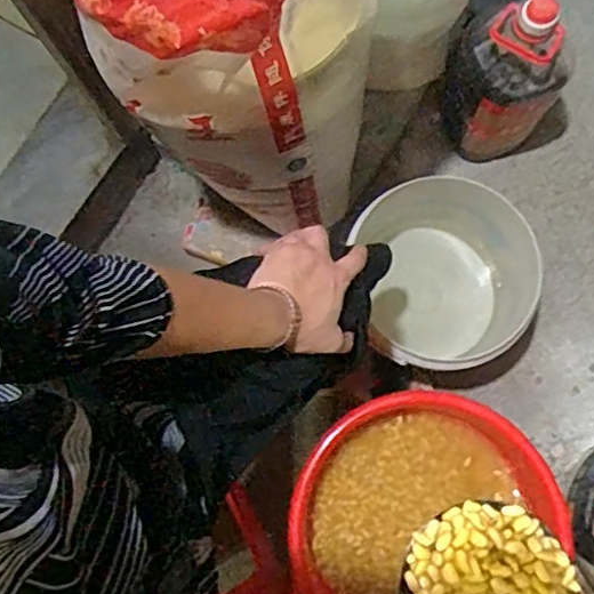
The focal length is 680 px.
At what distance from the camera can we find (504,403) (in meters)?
1.153

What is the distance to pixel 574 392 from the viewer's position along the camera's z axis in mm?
1135

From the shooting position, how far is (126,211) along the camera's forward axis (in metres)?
1.266

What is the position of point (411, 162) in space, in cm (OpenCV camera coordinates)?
(20.6, -24.1, 120.4)

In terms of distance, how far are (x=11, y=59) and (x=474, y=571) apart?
1134mm

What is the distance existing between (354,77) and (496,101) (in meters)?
0.353

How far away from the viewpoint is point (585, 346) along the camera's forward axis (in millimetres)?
1142

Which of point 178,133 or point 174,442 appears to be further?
point 178,133

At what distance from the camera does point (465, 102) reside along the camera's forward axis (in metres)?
1.024

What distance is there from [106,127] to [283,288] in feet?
2.103

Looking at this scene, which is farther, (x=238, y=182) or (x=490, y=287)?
(x=490, y=287)

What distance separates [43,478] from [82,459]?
0.165 ft

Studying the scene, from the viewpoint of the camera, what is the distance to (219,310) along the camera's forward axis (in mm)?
528

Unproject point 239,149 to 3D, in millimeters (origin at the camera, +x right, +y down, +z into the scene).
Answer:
(-68, -176, 797)

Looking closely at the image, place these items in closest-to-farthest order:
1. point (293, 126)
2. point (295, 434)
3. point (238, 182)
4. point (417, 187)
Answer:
point (293, 126)
point (238, 182)
point (417, 187)
point (295, 434)

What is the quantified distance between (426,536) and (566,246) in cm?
86.9

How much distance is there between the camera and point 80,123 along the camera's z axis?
1125mm

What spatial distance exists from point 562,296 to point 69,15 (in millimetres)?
893

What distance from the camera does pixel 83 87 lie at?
109.1 cm

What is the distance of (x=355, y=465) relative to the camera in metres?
0.934

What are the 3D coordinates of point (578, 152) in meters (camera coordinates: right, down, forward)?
(0.505, -0.260, 1.205)

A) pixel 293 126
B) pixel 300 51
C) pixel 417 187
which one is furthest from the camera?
pixel 417 187
